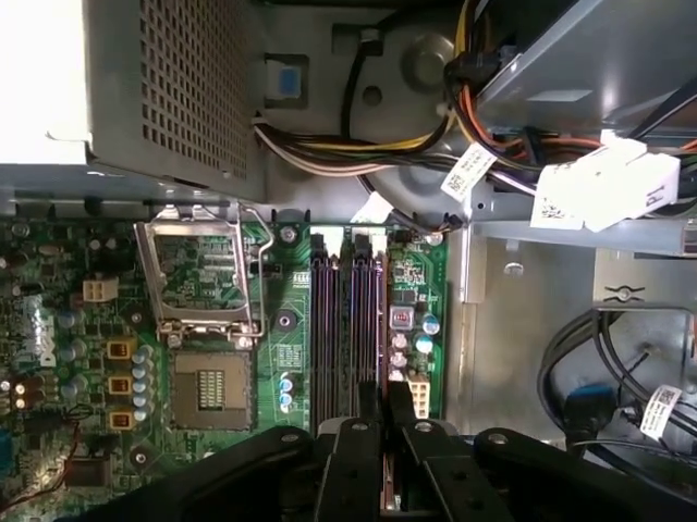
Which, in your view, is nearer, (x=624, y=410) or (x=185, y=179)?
(x=185, y=179)

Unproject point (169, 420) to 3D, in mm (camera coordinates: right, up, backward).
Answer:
(-93, -80, -221)

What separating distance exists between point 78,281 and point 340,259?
132 millimetres

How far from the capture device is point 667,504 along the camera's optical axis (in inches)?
3.06

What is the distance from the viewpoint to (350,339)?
212mm

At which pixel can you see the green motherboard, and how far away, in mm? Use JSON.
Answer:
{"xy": [219, 327], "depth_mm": 211}

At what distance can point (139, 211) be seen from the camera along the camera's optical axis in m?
0.215

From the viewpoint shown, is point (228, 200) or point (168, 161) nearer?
point (168, 161)

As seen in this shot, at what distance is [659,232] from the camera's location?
0.085 m

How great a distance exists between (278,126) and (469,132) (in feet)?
0.313

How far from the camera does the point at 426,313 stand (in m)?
0.216

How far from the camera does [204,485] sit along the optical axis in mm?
84

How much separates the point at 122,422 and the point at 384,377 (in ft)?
0.444

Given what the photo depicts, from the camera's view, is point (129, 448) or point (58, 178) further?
point (129, 448)

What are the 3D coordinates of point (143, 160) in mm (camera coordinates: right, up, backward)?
(-42, 21, -87)

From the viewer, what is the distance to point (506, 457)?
3.88 inches

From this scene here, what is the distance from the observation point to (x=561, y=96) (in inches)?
5.97

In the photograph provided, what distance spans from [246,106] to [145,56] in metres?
0.095
